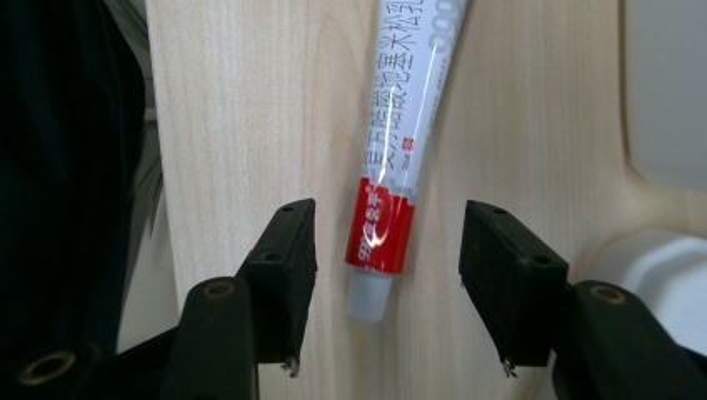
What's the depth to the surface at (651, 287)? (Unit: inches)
4.6 in.

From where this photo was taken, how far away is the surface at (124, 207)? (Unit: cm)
21.4 cm.

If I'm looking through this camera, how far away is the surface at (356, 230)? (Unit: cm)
12.1 cm.

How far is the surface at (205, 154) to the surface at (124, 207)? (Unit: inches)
4.5 in.

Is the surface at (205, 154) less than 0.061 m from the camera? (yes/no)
No.

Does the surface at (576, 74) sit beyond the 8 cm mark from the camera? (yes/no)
Yes.

